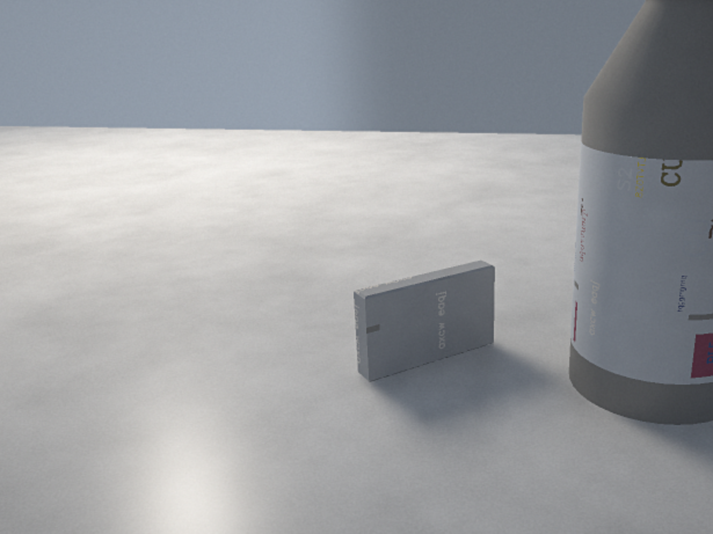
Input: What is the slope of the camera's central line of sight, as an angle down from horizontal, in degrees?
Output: 20 degrees.
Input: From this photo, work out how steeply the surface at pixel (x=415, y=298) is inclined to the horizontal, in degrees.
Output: 90 degrees.
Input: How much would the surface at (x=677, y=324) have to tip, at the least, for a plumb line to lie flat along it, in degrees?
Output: 0 degrees.
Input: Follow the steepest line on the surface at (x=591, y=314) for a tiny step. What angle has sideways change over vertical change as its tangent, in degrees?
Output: 0 degrees.
